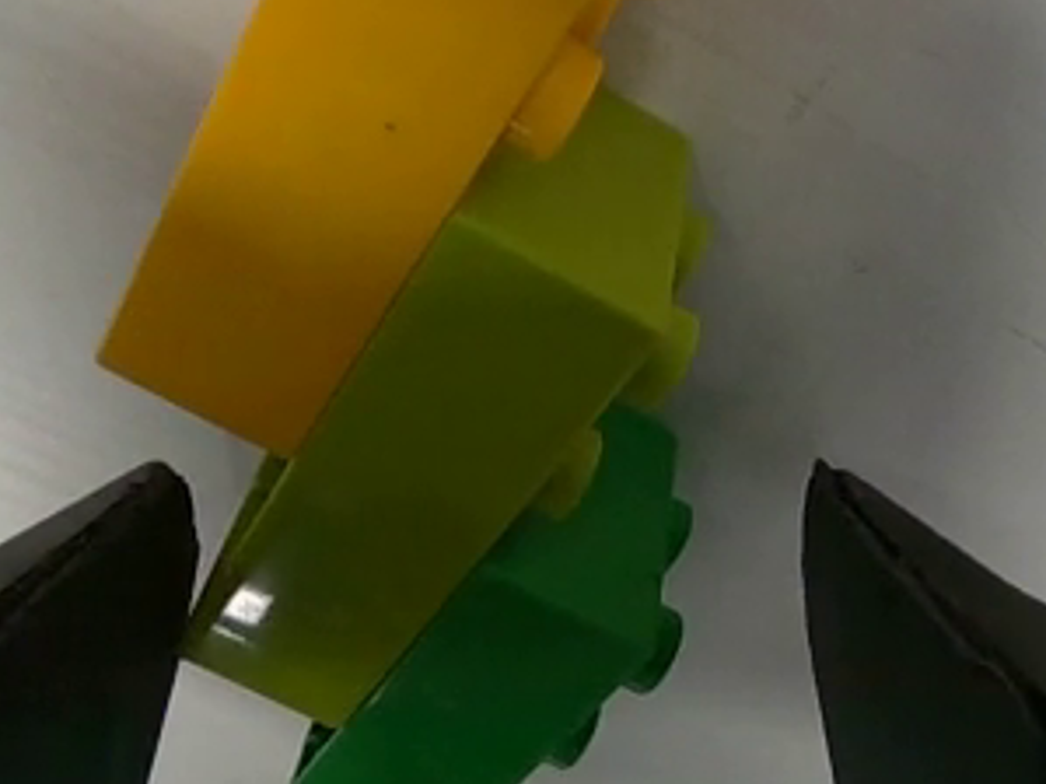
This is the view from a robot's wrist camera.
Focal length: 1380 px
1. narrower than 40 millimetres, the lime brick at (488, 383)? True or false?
true
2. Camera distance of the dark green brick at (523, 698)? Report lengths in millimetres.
Looks like 133 millimetres.
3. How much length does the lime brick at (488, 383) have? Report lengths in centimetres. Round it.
I'd guess 7 centimetres.
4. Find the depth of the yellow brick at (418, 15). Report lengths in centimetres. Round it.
Roughly 9 centimetres.
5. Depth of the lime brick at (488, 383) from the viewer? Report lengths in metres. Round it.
It's about 0.11 metres away.
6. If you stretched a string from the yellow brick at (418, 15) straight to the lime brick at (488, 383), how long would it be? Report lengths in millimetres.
Roughly 30 millimetres in a straight line.
